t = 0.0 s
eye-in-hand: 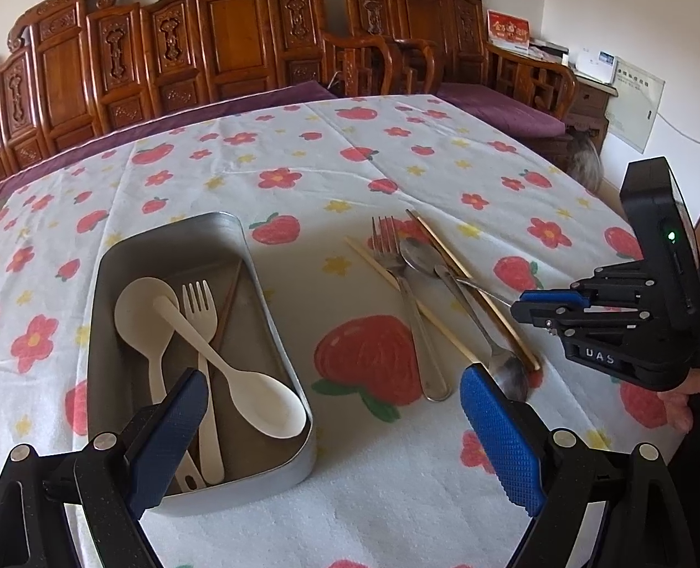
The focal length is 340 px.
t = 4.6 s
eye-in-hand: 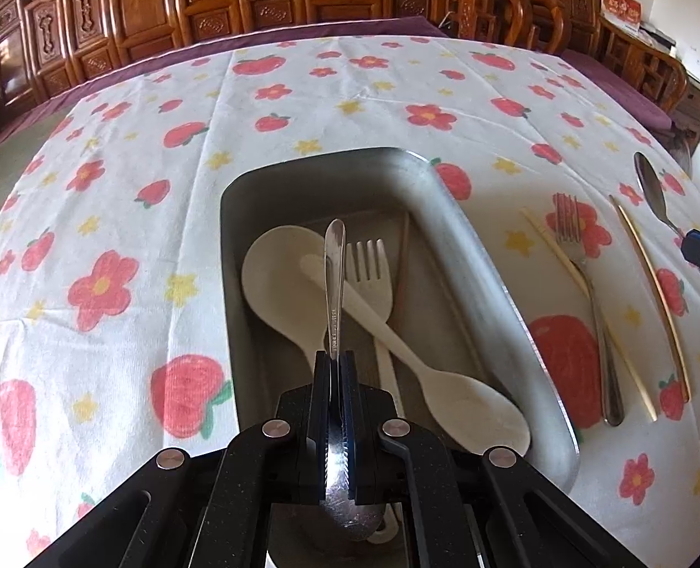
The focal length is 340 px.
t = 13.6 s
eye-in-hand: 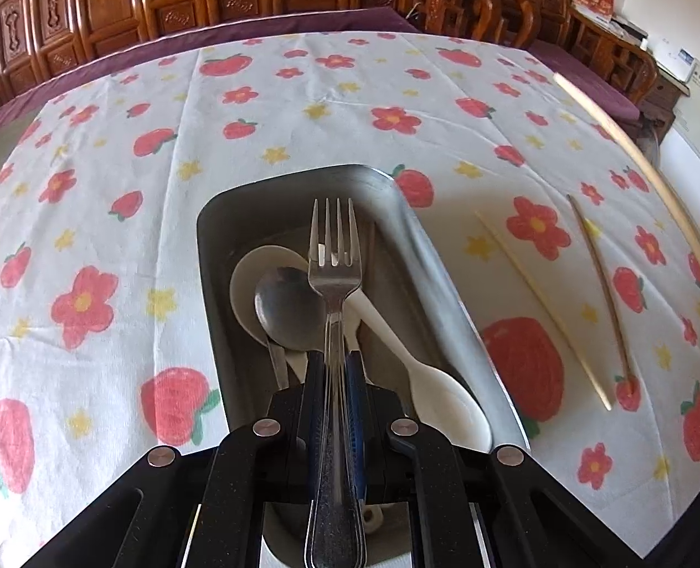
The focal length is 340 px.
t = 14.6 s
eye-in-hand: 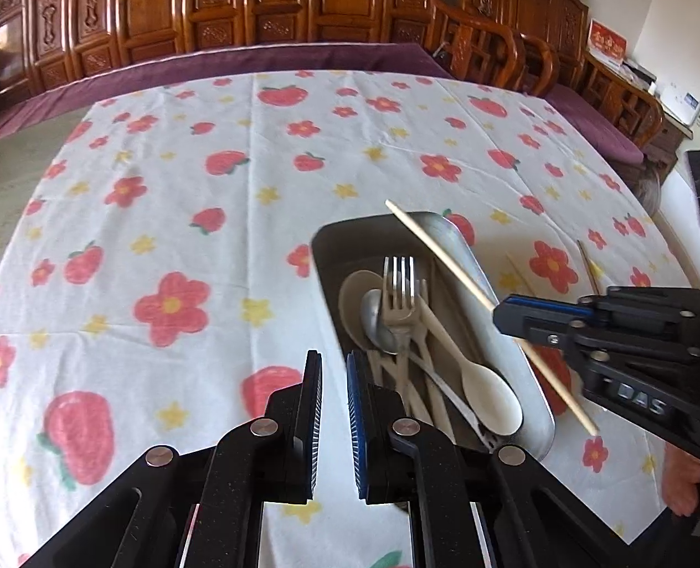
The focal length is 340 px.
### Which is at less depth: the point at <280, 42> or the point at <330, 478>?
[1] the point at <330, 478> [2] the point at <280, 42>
[1] the point at <330, 478>

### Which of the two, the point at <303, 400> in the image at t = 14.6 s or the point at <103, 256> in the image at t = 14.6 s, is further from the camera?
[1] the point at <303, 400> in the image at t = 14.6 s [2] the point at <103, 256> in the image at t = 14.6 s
[2] the point at <103, 256> in the image at t = 14.6 s

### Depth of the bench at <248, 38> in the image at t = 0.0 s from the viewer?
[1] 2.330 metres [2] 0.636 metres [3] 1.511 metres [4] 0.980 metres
[4] 0.980 metres

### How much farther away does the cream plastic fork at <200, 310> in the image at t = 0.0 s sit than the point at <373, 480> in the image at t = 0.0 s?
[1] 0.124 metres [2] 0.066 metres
[2] 0.066 metres

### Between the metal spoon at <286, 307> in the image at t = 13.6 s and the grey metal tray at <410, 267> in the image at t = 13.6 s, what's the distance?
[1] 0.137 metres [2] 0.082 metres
[2] 0.082 metres

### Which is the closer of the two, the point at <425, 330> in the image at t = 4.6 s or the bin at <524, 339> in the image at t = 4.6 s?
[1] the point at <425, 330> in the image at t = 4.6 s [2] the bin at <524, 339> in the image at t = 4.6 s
[2] the bin at <524, 339> in the image at t = 4.6 s

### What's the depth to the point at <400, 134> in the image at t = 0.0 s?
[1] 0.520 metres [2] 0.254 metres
[1] 0.520 metres

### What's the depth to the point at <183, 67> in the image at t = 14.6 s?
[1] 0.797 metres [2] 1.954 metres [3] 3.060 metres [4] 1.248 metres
[1] 0.797 metres

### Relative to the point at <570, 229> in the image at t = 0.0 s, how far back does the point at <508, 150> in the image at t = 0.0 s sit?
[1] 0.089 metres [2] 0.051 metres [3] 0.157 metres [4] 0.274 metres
[3] 0.157 metres

